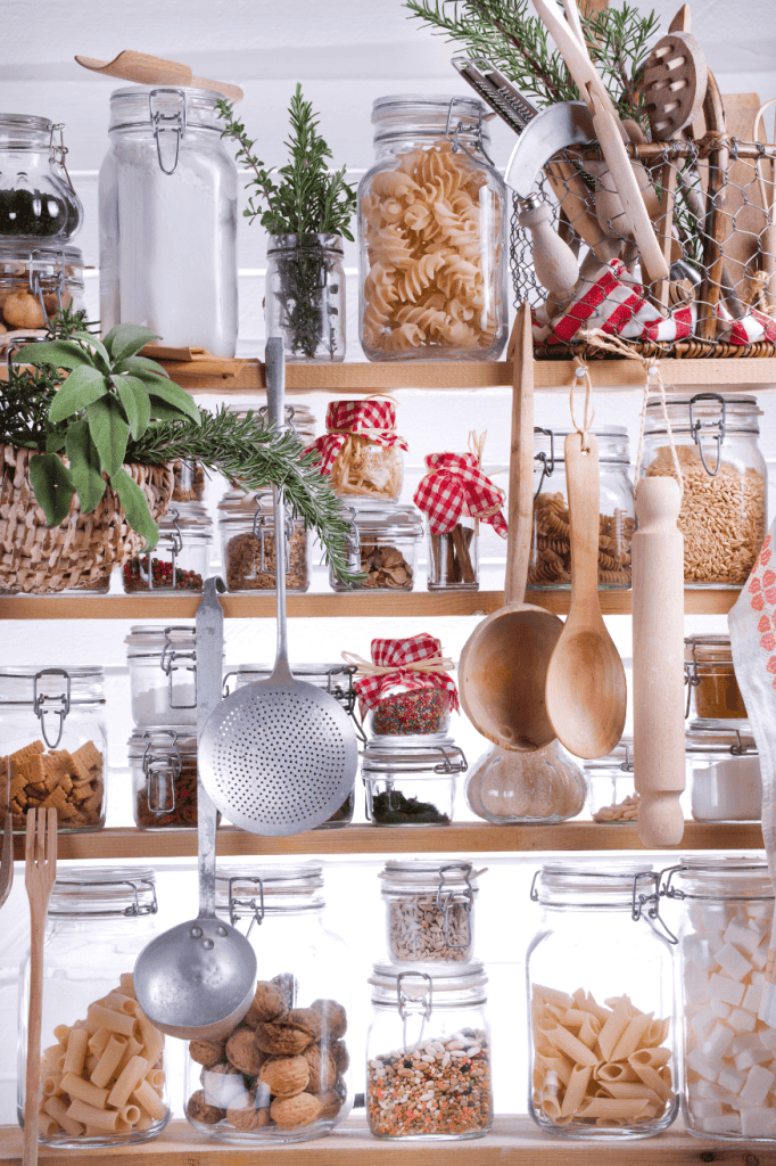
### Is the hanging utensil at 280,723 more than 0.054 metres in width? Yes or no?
yes

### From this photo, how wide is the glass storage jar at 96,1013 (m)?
0.09

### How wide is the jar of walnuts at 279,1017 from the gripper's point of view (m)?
0.12

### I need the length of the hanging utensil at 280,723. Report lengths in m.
0.36

